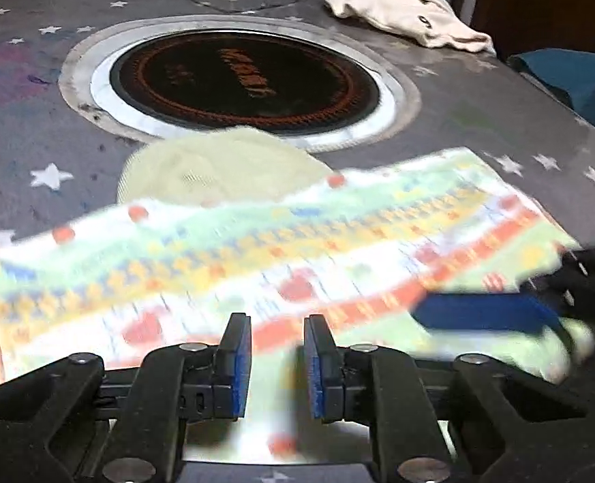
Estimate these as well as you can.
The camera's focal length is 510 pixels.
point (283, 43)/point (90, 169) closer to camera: point (90, 169)
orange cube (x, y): not found
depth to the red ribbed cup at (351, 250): no red ribbed cup in this image
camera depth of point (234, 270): 19.9 centimetres
